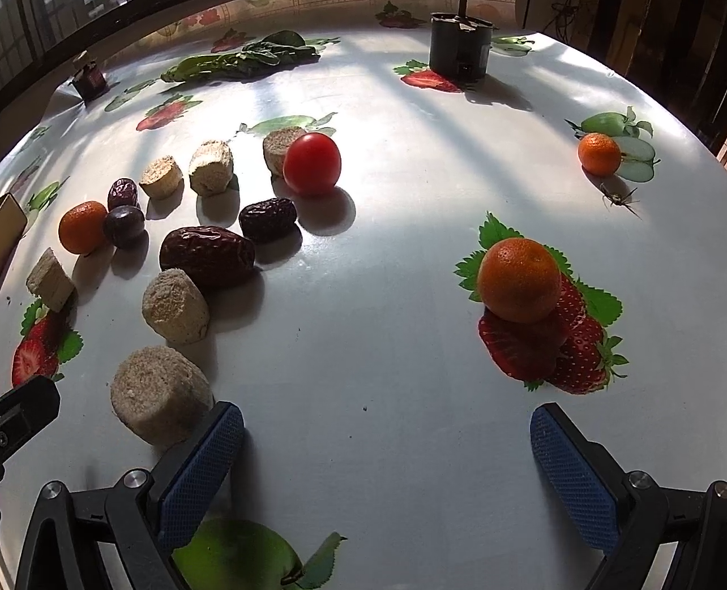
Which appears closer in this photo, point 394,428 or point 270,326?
point 394,428

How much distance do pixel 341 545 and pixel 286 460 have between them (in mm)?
34

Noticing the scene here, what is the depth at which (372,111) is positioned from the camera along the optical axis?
23.0cm

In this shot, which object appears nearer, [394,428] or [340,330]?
[394,428]

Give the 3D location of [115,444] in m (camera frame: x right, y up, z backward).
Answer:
(-0.103, -0.060, -0.106)

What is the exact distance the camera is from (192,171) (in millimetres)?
165

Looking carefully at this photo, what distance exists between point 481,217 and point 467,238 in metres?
0.018

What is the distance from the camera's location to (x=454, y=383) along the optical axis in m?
0.117

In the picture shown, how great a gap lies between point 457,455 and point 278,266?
106 mm

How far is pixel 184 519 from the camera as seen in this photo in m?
0.065

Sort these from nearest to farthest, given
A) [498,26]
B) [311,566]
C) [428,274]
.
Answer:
[311,566] → [428,274] → [498,26]

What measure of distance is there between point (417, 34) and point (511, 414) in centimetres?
47.7

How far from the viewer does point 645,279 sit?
136 millimetres

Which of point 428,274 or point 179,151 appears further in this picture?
point 179,151

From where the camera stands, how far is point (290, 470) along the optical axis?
0.338 feet

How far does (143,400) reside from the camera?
88 mm

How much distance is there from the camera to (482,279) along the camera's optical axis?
0.125 metres

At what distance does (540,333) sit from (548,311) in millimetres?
12

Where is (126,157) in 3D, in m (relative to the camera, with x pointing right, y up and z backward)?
(-0.204, 0.118, -0.229)

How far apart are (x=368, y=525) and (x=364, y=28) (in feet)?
1.825

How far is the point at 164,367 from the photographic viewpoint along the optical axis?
9.5 centimetres

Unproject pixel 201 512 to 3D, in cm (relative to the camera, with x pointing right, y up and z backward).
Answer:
(-4.6, -5.9, -7.4)

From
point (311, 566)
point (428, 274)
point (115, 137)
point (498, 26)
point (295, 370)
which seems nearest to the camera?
point (311, 566)
